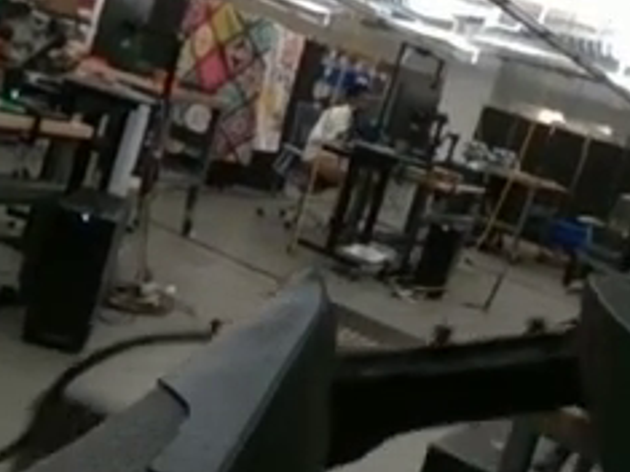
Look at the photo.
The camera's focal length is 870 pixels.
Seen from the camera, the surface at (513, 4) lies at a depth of 558 centimeters.
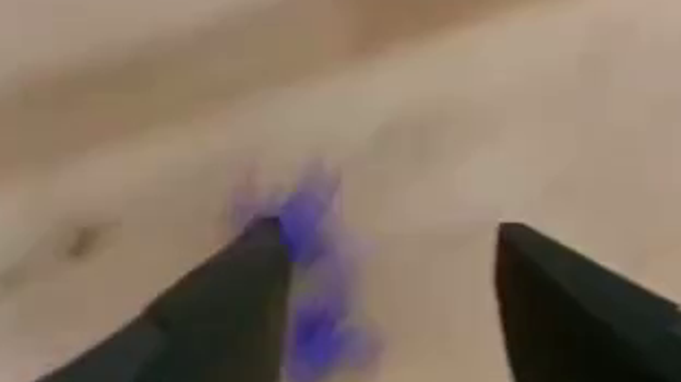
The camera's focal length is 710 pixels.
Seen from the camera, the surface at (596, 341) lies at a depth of 7 centimeters.
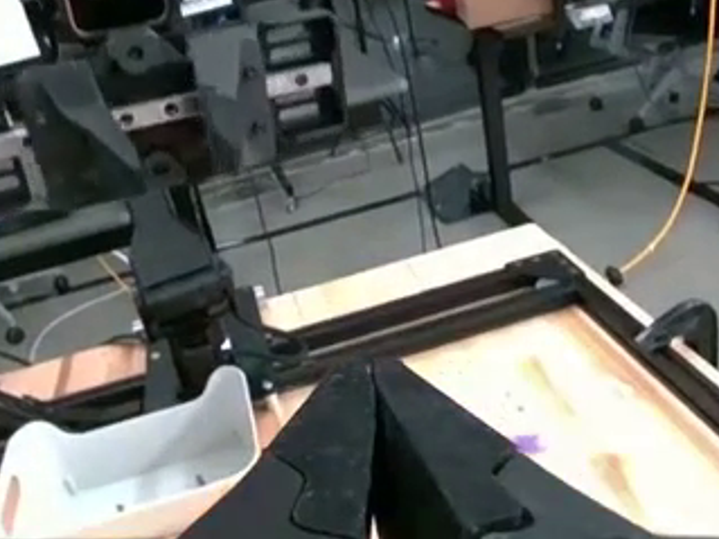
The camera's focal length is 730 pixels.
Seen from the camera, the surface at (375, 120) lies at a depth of 108 centimeters.
